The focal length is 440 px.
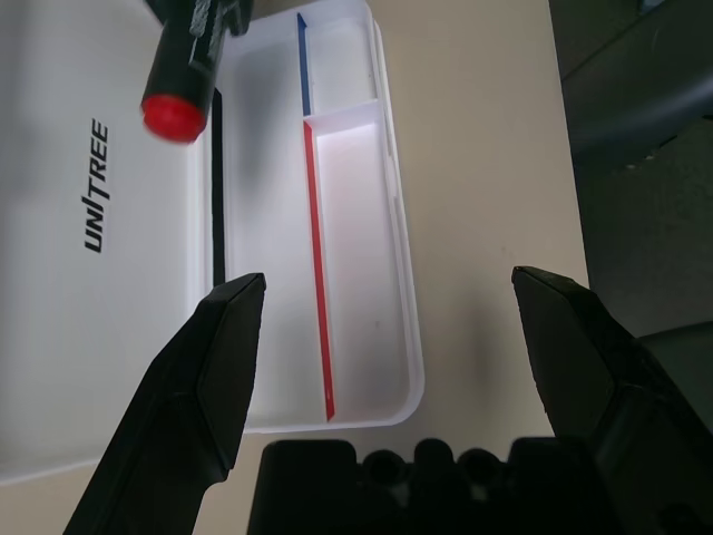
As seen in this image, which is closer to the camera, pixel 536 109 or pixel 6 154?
pixel 6 154

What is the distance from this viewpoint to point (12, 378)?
0.128m

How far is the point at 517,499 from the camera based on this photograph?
57mm

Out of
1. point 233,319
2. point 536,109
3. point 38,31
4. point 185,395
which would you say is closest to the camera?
point 185,395

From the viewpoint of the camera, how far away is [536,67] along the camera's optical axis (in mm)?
194

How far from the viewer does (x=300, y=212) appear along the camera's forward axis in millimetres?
200

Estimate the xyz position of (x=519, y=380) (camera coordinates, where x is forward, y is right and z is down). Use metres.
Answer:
(0.168, 0.062, 0.043)

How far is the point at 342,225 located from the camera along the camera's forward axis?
0.638ft

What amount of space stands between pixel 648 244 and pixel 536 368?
37.43 inches

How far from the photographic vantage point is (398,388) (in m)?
0.173

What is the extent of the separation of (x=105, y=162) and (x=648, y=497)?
19.3 centimetres

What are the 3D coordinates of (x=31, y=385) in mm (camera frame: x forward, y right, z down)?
(132, -99, 35)

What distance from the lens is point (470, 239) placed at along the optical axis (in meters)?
0.184

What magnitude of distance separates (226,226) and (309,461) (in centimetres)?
15.8

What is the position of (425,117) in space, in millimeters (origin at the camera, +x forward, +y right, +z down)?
(201, 31, -70)

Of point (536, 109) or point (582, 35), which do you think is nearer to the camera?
point (536, 109)

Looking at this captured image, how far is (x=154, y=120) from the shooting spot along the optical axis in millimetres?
153

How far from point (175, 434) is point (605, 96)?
0.392 m

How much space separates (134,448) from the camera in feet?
0.223

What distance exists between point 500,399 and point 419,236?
0.240 feet

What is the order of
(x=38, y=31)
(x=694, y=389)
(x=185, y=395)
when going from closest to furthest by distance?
(x=185, y=395) → (x=38, y=31) → (x=694, y=389)

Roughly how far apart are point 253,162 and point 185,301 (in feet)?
0.240

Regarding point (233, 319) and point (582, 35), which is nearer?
point (233, 319)
